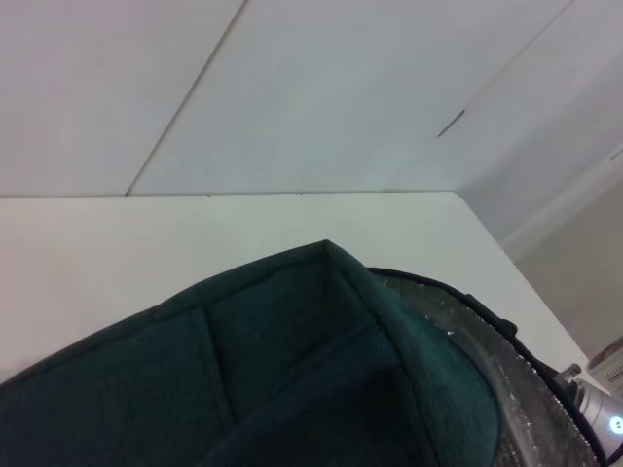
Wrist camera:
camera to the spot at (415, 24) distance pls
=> 19.0 in
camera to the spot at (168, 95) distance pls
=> 16.1 in
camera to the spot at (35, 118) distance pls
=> 14.5 in
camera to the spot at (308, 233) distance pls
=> 23.6 in
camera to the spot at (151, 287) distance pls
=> 17.1 in
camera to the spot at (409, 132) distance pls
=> 25.4 in
